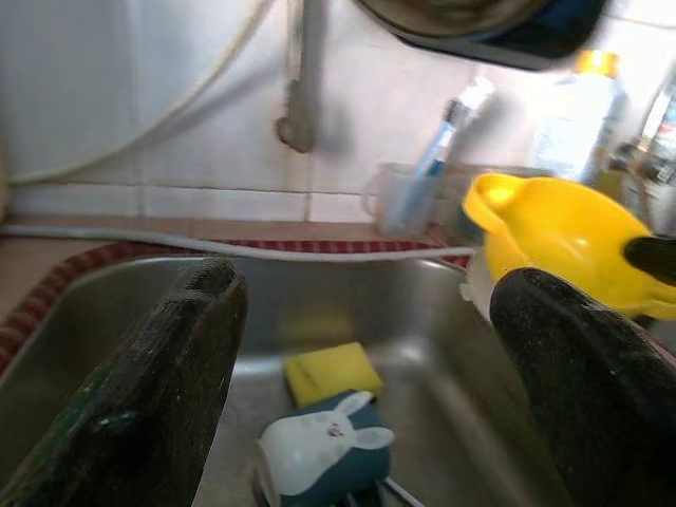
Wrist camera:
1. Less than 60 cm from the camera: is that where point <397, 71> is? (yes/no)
yes
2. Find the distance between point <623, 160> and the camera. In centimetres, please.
59.1
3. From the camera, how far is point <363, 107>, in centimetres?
49.4
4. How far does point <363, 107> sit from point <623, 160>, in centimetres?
38.2
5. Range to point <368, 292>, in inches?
19.3
